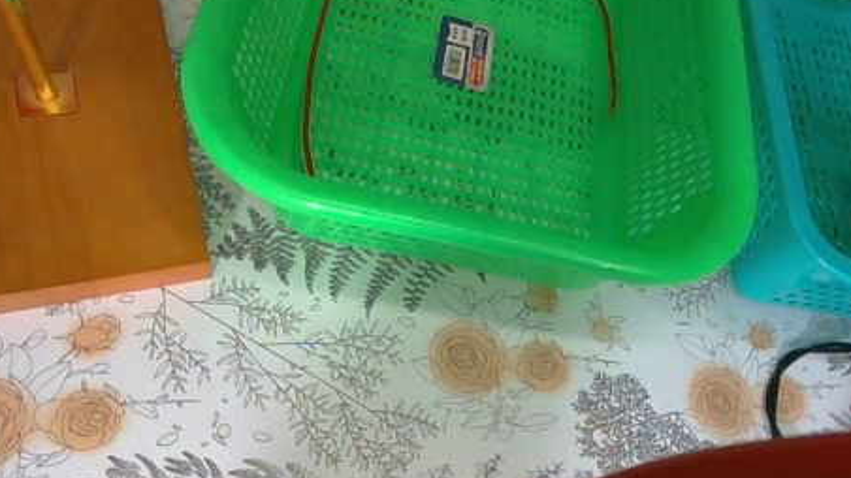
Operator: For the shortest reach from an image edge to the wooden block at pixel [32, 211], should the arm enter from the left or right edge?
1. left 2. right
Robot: 1
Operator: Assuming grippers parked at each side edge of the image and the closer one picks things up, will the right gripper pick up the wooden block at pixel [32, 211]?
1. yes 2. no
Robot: 2
